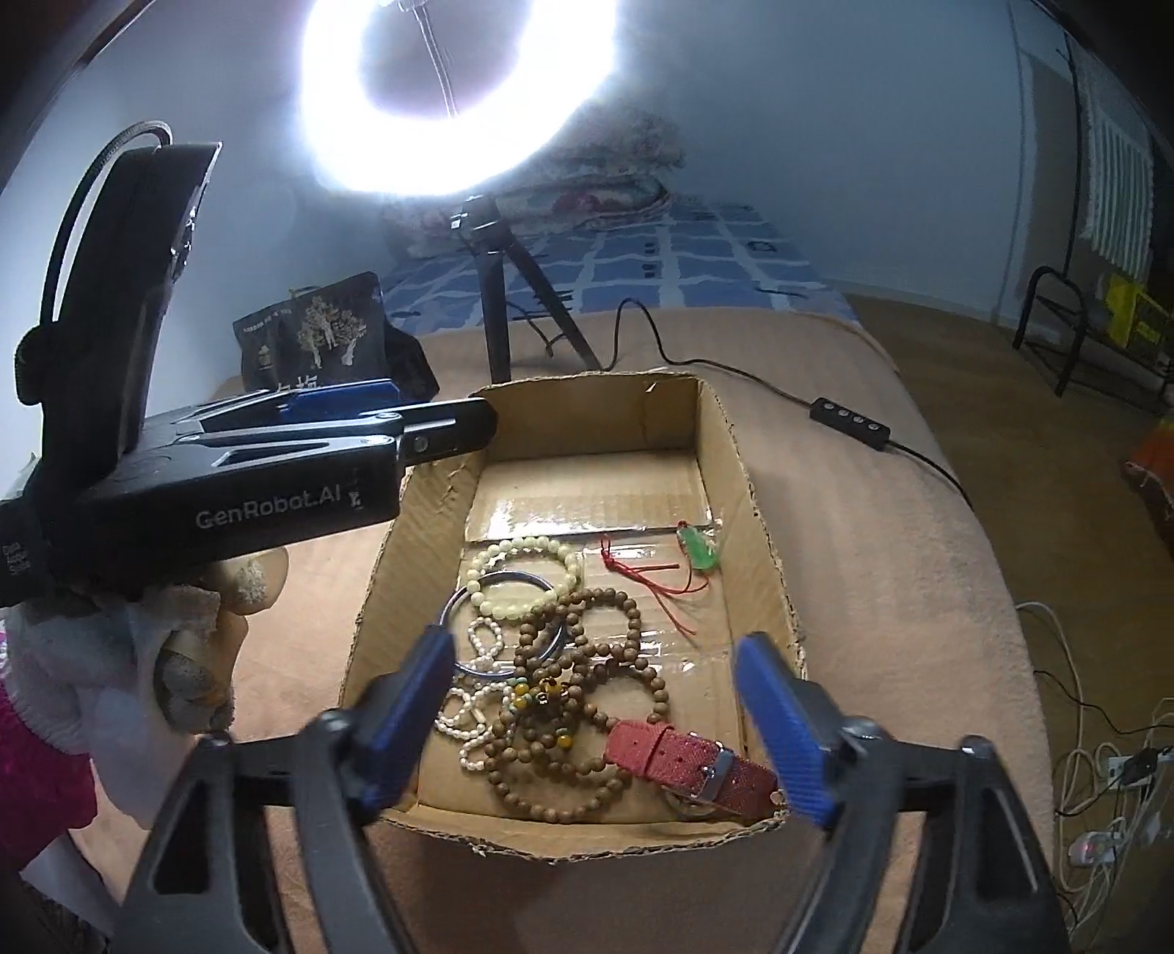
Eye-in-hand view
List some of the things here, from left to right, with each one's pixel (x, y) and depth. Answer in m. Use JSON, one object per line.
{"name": "black plastic bag", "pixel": [338, 332], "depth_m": 0.353}
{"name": "white pearl bracelet", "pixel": [472, 704], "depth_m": 0.197}
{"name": "black tripod", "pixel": [480, 222], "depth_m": 0.295}
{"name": "white pearl bracelet", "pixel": [484, 659], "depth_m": 0.213}
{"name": "brown wooden bead bracelet", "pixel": [545, 707], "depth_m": 0.184}
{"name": "white pearl bracelet", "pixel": [571, 558], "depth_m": 0.257}
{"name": "cardboard box", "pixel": [577, 459], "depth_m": 0.321}
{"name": "red leather watch strap", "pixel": [694, 766], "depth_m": 0.122}
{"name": "green jade pendant", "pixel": [703, 558], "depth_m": 0.246}
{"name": "black inline cable controller", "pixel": [874, 434], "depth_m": 0.297}

